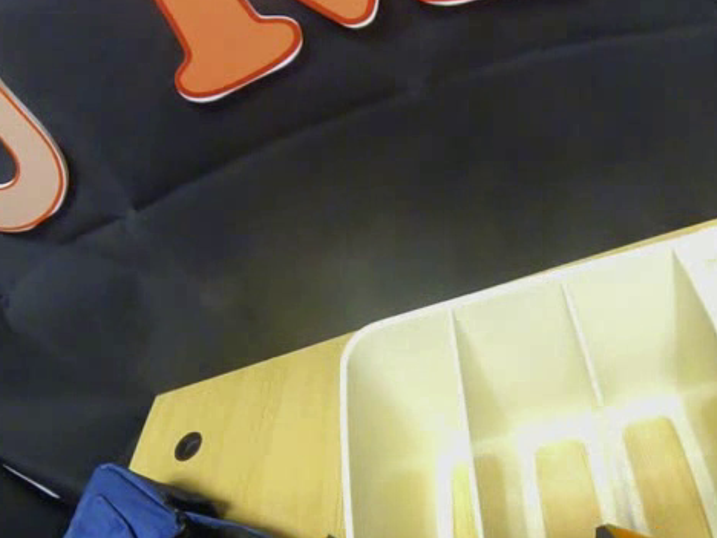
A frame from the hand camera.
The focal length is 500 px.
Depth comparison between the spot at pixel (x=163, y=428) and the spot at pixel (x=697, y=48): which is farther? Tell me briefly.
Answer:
That would be the spot at pixel (x=163, y=428).
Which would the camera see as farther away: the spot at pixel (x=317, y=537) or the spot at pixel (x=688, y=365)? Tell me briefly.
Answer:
The spot at pixel (x=317, y=537) is the farther one.
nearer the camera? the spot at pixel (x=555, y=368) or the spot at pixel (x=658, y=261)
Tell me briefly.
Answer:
Pretty sure it's the spot at pixel (x=658, y=261).
